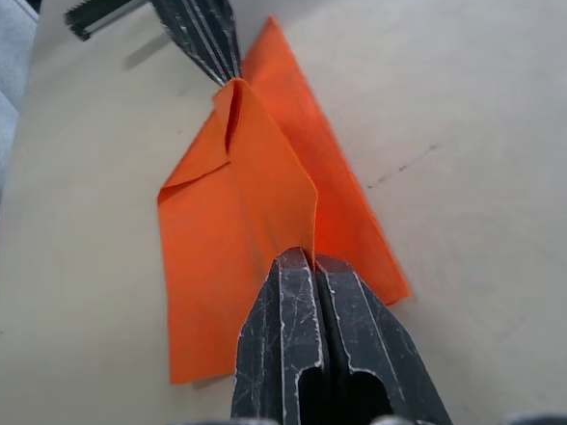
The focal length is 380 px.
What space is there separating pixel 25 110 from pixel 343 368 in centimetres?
25.4

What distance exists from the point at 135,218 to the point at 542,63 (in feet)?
0.496

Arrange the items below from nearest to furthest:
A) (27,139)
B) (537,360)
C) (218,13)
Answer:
(537,360)
(218,13)
(27,139)

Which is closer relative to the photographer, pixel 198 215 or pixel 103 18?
pixel 198 215

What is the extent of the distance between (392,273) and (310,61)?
9.5 cm

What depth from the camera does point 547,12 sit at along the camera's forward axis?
0.120m

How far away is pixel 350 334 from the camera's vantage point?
0.208ft

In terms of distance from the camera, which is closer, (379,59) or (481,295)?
(481,295)

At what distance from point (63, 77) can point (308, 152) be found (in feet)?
0.613

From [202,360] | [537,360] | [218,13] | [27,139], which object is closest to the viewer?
[537,360]

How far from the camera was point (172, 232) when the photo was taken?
140mm

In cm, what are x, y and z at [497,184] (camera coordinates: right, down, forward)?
(5.8, -0.8, 10.1)

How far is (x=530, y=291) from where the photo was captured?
0.087 metres

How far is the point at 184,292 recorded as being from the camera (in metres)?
0.126

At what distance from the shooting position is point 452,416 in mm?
81

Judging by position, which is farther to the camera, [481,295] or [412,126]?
[412,126]

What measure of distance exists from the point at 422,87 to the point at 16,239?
0.608 ft

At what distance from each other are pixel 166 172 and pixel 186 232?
35 millimetres

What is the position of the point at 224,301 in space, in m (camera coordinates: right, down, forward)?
(-0.018, 0.028, 0.117)

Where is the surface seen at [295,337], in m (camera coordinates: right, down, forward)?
(0.002, 0.021, 0.063)

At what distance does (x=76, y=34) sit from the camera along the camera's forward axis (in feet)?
0.596

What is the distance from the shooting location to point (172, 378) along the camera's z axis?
0.369 feet

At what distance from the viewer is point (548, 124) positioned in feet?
0.338
